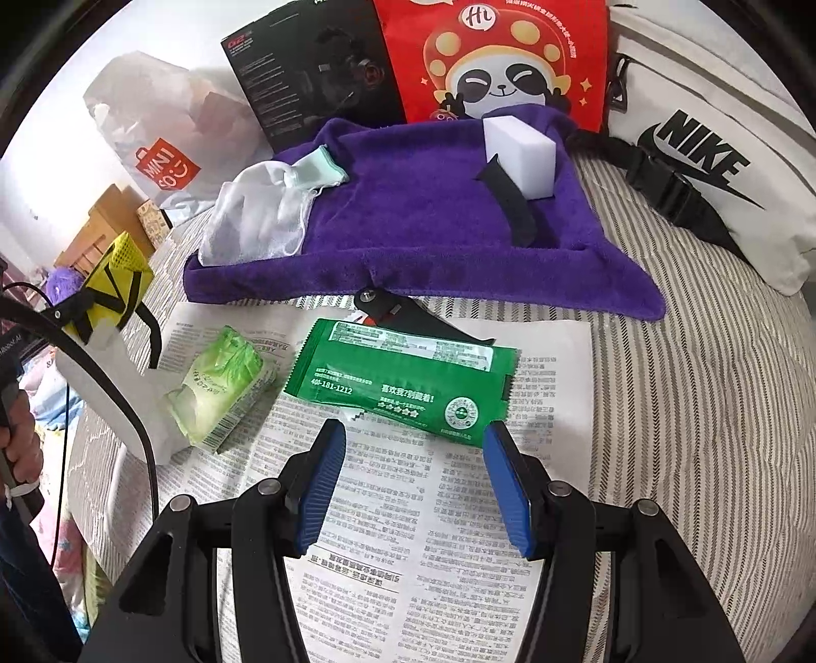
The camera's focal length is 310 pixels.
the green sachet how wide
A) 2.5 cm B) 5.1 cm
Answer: B)
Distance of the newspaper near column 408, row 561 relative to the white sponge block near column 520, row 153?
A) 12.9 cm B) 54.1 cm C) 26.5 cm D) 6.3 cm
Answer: C)
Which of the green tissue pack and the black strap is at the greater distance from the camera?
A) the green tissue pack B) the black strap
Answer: B)
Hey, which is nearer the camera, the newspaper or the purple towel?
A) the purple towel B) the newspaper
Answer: B)
